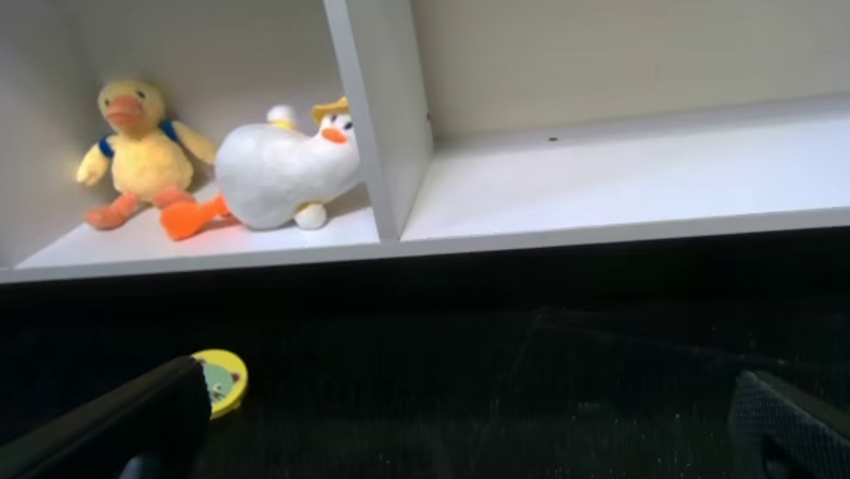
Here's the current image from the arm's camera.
* **camera range to the white duck plush located at (x=286, y=171):** 34 cm
* **finger-to-yellow plush duck located at (x=151, y=168) gap:** 42 cm
* **the white duck plush located at (x=286, y=171) lateral side relative to the gripper:** left
